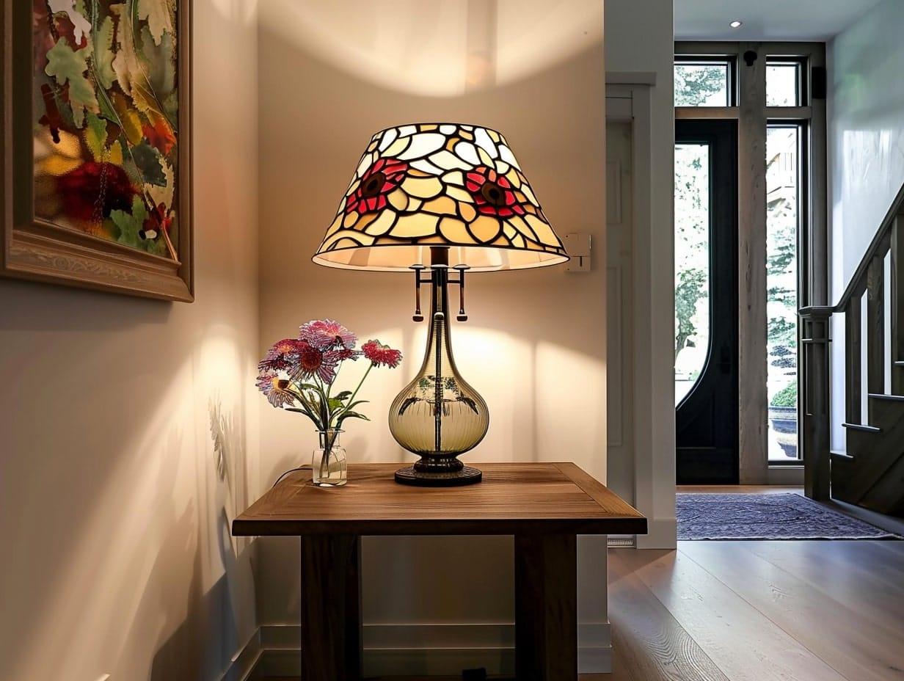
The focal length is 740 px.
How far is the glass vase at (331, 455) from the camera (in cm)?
148.2
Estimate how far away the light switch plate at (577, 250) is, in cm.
187.8
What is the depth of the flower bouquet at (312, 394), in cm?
148.0
